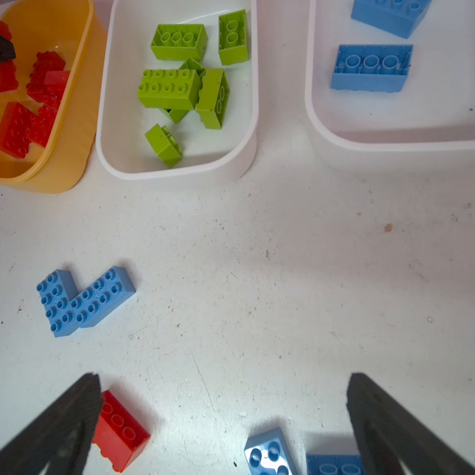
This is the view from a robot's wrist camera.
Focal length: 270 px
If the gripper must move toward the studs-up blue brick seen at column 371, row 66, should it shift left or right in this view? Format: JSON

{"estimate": "right"}

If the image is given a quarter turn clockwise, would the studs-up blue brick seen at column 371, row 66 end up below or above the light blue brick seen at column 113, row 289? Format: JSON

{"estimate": "below"}

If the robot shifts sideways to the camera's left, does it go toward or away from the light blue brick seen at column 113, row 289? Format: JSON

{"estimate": "toward"}

